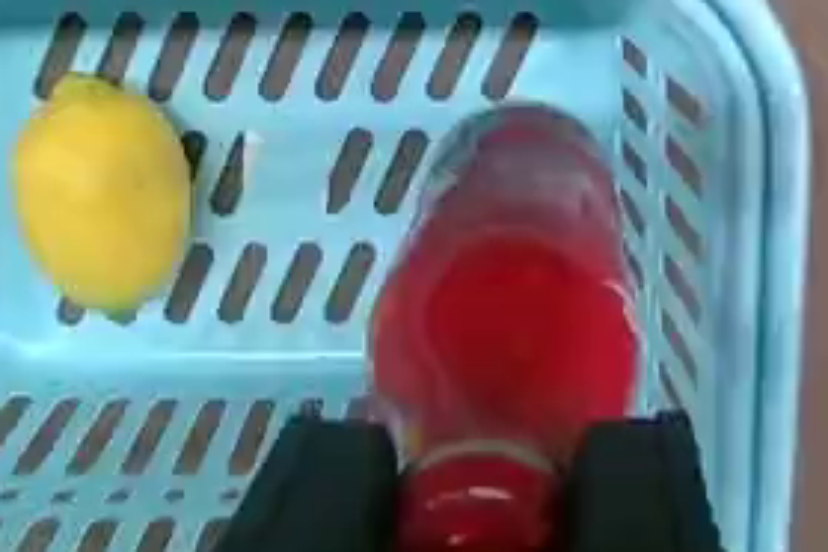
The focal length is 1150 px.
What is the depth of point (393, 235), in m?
0.465
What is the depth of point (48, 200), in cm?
39.6
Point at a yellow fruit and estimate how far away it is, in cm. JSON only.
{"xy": [102, 188], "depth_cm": 39.7}
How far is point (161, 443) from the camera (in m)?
0.425
